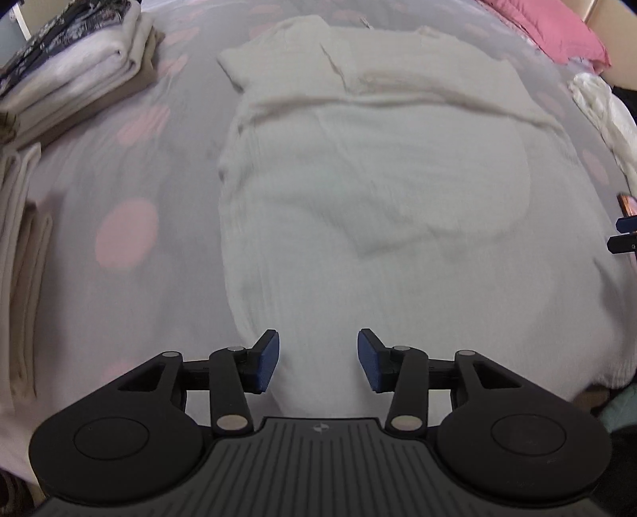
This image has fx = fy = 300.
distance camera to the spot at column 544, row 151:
297 mm.
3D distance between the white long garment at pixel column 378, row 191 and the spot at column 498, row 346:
164 mm.
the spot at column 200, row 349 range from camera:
196 mm.
